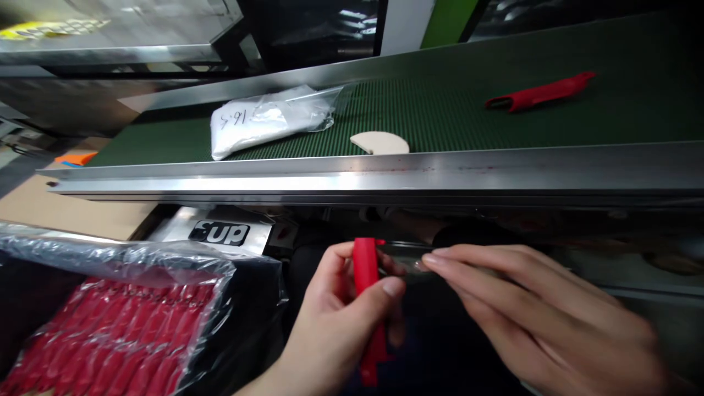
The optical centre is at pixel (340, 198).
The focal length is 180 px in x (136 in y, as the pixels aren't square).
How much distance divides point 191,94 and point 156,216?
1.632 feet

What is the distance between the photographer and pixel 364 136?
0.866 ft

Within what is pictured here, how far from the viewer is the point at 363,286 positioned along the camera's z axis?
0.133 m

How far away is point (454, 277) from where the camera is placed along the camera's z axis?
0.347 ft

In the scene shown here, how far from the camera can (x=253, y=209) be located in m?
0.388

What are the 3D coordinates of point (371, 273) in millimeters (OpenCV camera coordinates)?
(23, 75, 132)

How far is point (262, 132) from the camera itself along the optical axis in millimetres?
301

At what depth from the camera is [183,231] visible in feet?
1.685

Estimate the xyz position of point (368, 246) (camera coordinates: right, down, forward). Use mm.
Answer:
(22, 49, 137)

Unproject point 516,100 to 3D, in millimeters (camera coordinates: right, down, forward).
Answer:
(237, -178, 237)

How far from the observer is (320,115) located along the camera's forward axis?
30.0 cm

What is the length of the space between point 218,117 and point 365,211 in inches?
22.07

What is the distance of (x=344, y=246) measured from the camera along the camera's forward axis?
0.154m

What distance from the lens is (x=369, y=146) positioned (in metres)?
0.256
